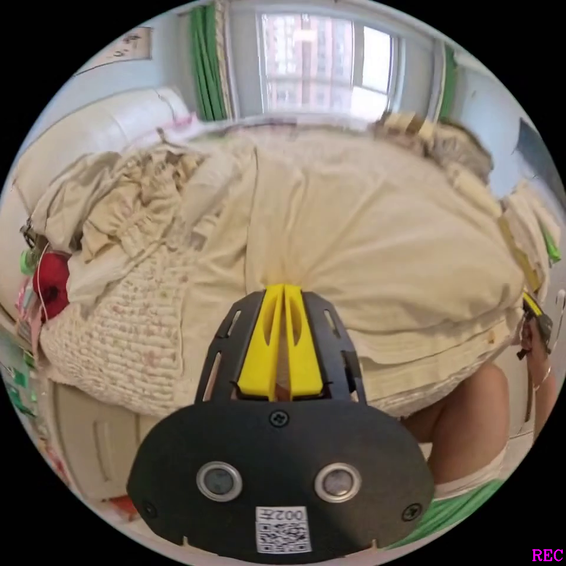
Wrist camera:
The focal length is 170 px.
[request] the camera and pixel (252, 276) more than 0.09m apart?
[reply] Yes.
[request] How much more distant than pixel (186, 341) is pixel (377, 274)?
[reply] 0.034m.
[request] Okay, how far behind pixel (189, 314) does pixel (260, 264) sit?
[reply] 0.028m.
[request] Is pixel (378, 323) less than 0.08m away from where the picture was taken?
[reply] No.
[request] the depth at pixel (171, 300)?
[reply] 0.144m.
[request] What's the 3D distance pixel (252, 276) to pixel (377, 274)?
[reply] 0.133m.
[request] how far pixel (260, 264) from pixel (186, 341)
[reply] 0.104m.
